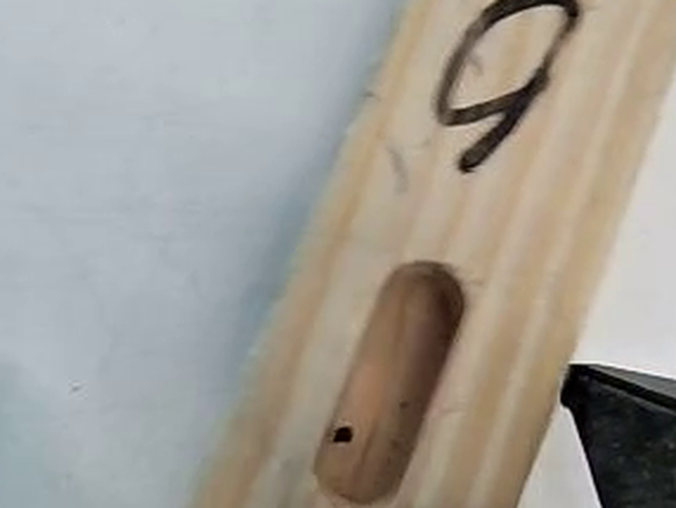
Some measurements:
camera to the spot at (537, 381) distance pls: 95 mm
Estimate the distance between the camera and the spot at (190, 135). 117 mm
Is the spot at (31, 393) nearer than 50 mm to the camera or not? no
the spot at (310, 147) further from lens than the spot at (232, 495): yes
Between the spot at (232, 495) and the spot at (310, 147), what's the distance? 58 mm
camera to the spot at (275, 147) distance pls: 117 mm
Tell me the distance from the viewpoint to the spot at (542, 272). 99 mm
